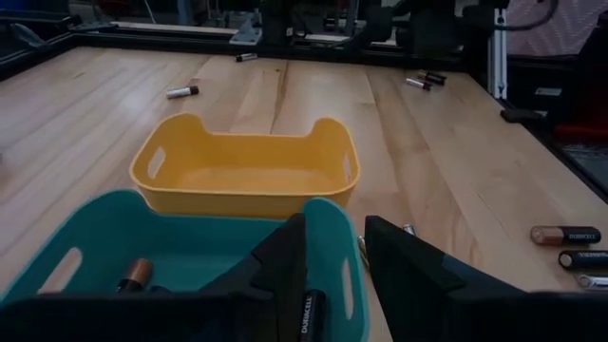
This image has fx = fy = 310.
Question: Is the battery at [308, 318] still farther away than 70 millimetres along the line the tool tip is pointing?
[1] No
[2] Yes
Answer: [1]

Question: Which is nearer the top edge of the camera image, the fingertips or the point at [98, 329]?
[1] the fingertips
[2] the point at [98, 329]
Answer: [1]

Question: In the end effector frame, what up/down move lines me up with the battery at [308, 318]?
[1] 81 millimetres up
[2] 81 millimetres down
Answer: [2]

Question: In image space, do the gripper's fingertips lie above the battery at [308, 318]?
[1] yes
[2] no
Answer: [1]

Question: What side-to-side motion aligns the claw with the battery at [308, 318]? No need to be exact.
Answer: 9 millimetres left

